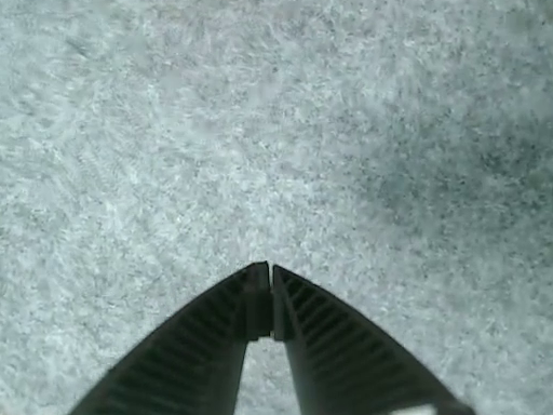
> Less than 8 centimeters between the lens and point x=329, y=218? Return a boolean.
false
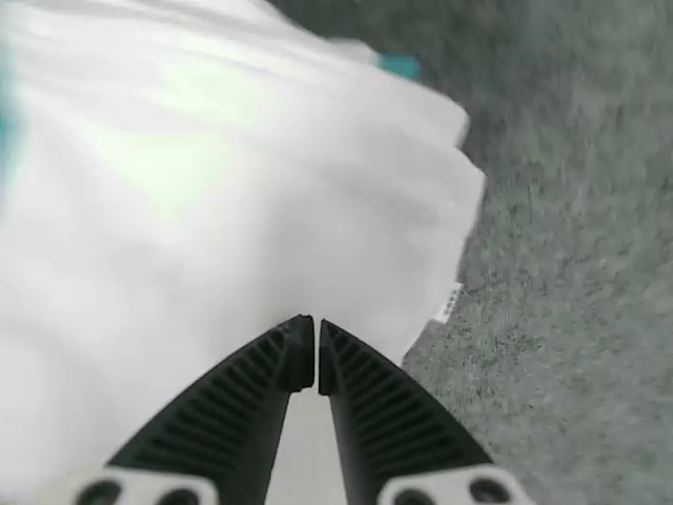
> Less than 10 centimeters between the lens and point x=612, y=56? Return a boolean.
false
